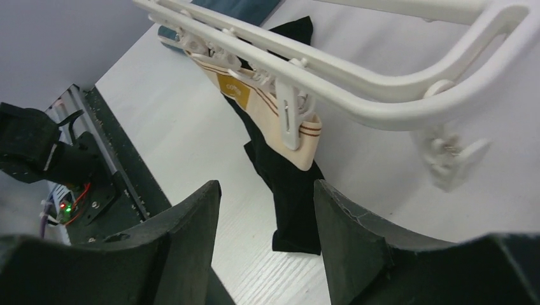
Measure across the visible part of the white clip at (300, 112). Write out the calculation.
Actual size ≈ 2.0 cm
Opposite edges: (279, 115), (313, 111)
Size in pixels = √((313 − 279)² + (115 − 111)²) = 34 px
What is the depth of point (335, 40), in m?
0.376
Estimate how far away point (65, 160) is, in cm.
41.0
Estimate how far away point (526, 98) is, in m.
0.252
